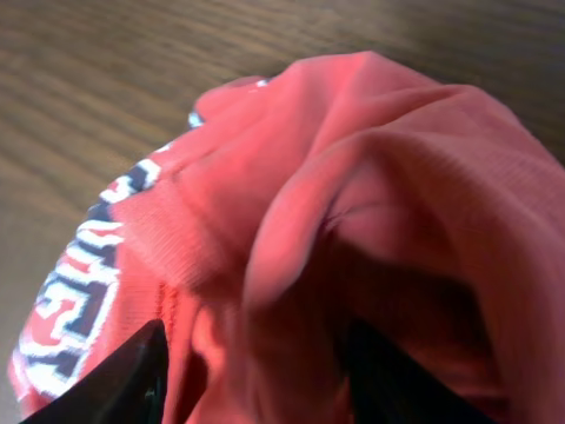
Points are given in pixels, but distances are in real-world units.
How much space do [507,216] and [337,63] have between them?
2.52 inches

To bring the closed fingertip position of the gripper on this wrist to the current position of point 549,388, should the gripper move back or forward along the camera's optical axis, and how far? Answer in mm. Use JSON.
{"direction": "back", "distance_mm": 21}

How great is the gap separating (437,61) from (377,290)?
0.427 feet

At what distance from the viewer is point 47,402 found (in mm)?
113

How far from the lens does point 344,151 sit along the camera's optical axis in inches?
3.20

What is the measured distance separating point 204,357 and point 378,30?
158mm

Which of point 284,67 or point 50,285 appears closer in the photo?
point 50,285

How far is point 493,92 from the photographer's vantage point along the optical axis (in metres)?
0.173

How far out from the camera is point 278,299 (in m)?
0.083

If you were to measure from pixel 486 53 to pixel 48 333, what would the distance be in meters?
0.205

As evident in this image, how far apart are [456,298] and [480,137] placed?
36 mm

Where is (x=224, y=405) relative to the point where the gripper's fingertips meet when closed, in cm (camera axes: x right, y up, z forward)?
(-0.9, -1.8, 0.8)

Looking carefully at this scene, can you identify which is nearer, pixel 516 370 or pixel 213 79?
pixel 516 370

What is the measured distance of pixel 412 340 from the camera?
0.297ft

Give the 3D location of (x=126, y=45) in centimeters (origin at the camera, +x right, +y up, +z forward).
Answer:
(-7.8, 8.3, 18.4)

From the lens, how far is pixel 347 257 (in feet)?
0.290

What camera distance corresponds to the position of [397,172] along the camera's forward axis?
3.16 inches

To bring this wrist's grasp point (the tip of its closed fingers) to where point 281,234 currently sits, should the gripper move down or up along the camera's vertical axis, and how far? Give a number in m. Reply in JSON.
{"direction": "up", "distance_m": 0.030}

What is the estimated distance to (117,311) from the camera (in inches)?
4.54

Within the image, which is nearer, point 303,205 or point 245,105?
point 303,205

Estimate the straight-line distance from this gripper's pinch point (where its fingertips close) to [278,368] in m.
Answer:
0.010

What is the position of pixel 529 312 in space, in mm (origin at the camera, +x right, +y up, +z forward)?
(45, -18, 73)

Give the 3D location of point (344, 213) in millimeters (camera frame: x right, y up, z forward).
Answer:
(13, 0, 85)

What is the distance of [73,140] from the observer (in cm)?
18.0

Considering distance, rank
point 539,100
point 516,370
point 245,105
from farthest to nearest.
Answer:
1. point 539,100
2. point 245,105
3. point 516,370

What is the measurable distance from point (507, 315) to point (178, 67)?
0.549 feet

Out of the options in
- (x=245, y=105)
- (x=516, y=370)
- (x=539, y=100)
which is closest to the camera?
(x=516, y=370)
